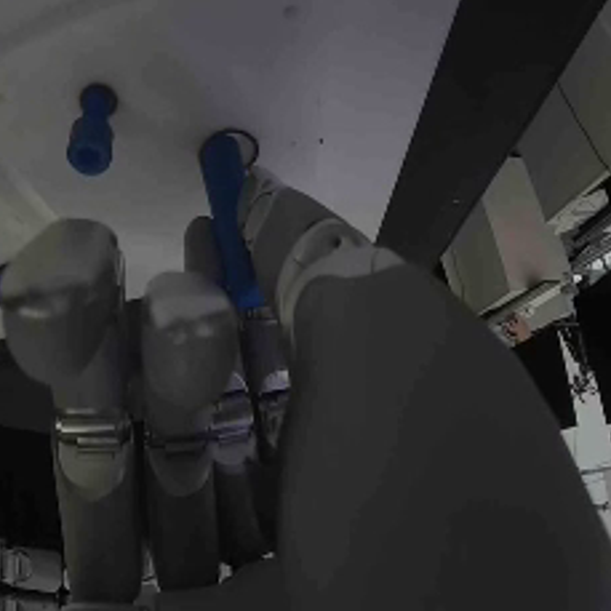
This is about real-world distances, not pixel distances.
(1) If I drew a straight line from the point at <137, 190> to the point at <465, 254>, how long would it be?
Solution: 148.9 centimetres
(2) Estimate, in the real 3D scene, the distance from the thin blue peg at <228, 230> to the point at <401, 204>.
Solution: 13.4 centimetres
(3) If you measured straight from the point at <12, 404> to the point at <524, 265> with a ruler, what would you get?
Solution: 155.3 centimetres
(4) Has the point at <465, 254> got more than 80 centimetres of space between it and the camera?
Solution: yep
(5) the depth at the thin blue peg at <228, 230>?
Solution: 11.5 centimetres
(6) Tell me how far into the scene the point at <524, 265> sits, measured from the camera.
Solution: 127.7 centimetres
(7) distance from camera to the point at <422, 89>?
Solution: 13.8 centimetres
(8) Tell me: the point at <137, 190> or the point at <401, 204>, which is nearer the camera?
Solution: the point at <137, 190>
